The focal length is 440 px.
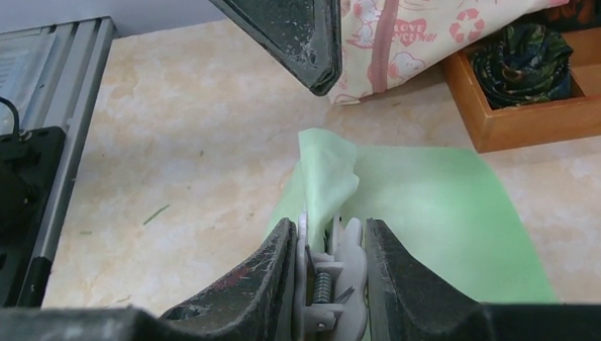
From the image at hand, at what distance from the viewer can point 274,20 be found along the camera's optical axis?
0.168 meters

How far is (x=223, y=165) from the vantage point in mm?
418

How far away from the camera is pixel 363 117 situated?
0.427m

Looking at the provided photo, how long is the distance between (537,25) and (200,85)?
13.63 inches

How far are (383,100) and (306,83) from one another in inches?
11.48

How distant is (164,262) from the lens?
0.362m

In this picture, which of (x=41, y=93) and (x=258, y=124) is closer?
(x=258, y=124)

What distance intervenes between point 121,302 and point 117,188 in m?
0.115

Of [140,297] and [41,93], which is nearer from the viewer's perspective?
[140,297]

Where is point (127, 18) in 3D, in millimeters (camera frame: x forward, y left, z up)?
(620, 233, 206)

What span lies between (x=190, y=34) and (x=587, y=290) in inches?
19.96

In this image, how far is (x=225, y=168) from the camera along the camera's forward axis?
1.362 feet

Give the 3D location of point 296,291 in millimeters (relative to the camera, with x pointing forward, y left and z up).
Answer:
(120, 1, -33)

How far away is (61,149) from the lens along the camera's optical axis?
458 millimetres

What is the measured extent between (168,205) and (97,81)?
22.7 cm

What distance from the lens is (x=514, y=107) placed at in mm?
342

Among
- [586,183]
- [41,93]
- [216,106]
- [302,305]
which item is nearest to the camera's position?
[302,305]

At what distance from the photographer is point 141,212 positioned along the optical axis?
15.66 inches

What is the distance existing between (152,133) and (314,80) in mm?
339

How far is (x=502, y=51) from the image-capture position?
0.361 metres

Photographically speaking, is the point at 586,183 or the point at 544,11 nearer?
the point at 586,183

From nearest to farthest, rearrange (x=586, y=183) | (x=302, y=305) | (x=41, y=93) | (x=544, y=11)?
(x=302, y=305)
(x=586, y=183)
(x=544, y=11)
(x=41, y=93)

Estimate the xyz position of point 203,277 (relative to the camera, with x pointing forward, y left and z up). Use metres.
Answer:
(0.347, 0.074, -0.083)
